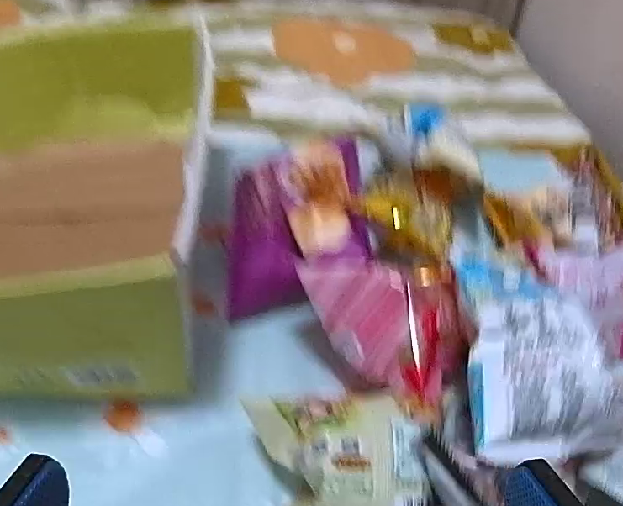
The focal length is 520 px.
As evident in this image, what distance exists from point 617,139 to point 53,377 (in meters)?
1.095

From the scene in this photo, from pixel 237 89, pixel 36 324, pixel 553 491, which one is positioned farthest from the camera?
pixel 237 89

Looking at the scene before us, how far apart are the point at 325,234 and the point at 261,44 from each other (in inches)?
31.66

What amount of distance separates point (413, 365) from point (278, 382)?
0.319 ft

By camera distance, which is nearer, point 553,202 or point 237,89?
point 553,202

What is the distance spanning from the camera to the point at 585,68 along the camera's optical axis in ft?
3.344

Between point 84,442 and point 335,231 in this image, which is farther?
point 335,231

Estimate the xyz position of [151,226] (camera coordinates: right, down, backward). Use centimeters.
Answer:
(-12.4, -2.2, -38.7)

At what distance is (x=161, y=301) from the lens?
0.228 metres

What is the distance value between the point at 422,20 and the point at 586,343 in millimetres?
1178

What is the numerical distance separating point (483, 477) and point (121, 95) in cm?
41.3

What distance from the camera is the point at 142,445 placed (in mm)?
294

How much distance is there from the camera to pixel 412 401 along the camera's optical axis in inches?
11.69

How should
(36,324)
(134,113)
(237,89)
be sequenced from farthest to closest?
(237,89) → (134,113) → (36,324)

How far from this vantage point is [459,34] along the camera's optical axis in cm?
120.6

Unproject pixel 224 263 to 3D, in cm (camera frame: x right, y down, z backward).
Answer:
(-6.9, 0.8, -40.4)

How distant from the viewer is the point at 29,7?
3.419ft

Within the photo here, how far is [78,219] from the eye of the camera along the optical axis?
1.286ft

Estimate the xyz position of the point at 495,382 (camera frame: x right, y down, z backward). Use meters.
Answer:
(0.103, 0.069, -0.265)

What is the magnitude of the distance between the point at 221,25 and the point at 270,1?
245mm

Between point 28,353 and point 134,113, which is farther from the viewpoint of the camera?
point 134,113

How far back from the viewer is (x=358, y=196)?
369 mm

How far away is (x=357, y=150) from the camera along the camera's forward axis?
1.300ft
